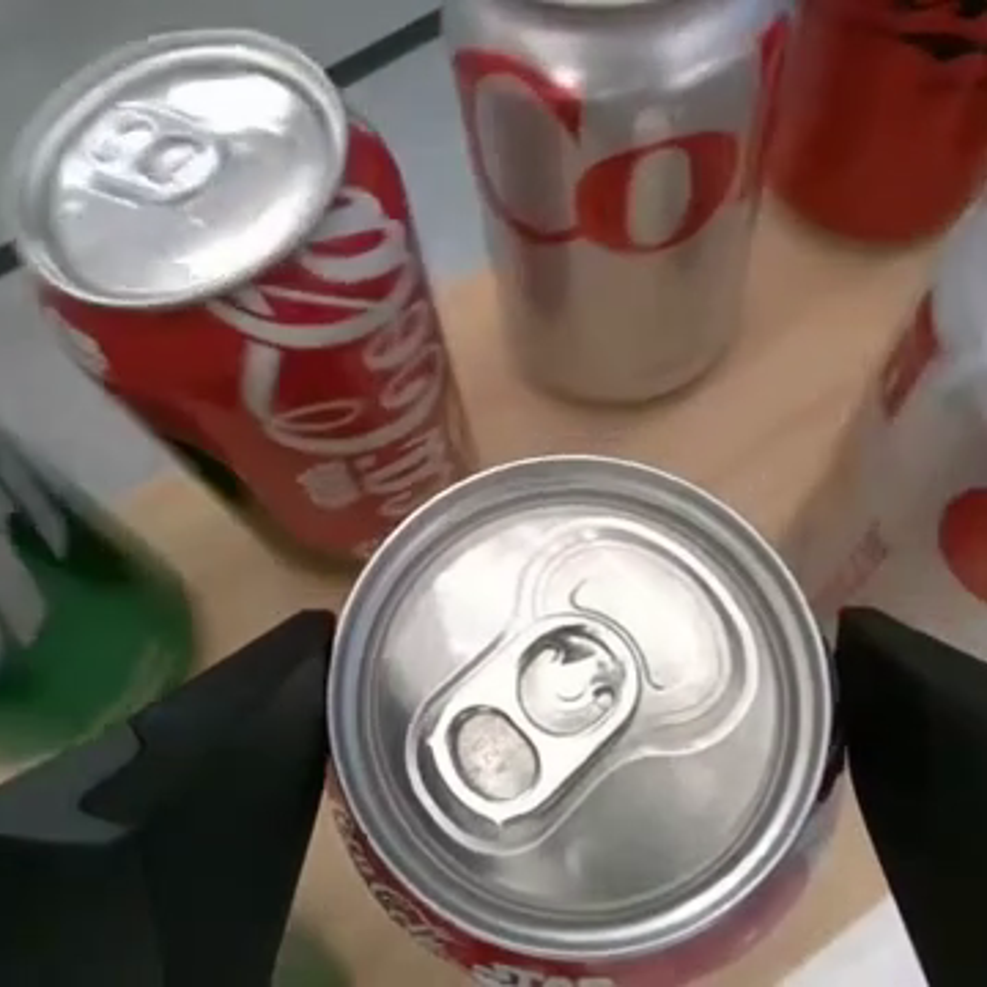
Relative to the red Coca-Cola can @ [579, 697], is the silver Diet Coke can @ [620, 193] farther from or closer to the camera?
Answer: farther
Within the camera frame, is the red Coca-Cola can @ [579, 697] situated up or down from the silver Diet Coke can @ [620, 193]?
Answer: down
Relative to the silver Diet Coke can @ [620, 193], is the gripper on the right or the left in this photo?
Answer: left
